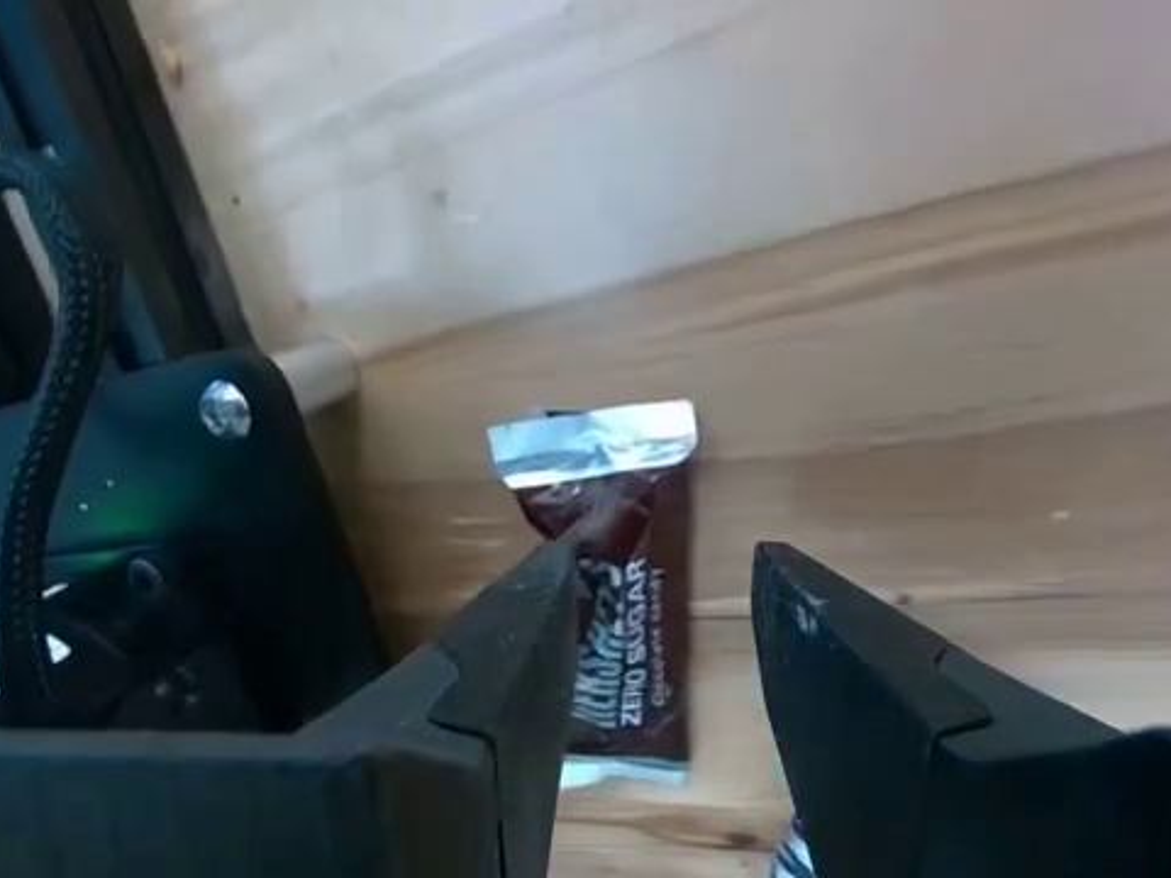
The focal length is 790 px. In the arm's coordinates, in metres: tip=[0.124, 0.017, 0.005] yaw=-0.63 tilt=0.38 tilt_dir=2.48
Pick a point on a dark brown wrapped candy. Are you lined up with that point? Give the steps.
Dark brown wrapped candy: at (611, 586)
Where the gripper would land: (712, 521)
Error right in the image ≈ -0.014 m
Error up in the image ≈ -0.009 m
Image right, in the arm's axes = (cos(yaw), sin(yaw)) = (cos(-0.63), sin(-0.63)) = (0.808, -0.589)
Image up, in the arm's axes = (-sin(yaw), cos(yaw)) = (0.589, 0.808)
Move = error right × image right + error up × image up = -0.014 × (0.808, -0.589) + (-0.009) × (0.589, 0.808) = (-0.017, 0.001) m
New position = tip + move = (0.124, 0.017) + (-0.017, 0.001) = (0.107, 0.018) m
Distance to move = √((-0.017)² + 0.001²) = 0.017 m
Lined up (within 0.02 m)? 0.017 < 0.02, so yes
